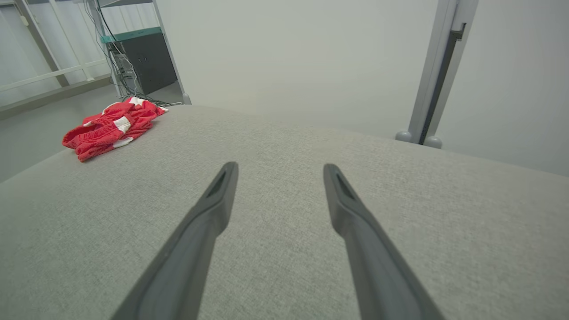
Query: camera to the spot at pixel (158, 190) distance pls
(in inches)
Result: 10.5
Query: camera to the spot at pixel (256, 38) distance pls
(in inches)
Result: 27.0
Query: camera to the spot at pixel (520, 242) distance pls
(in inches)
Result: 6.7
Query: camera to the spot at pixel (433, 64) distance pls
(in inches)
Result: 18.7
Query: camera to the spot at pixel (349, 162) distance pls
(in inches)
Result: 11.1
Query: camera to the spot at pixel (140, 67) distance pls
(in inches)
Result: 68.3
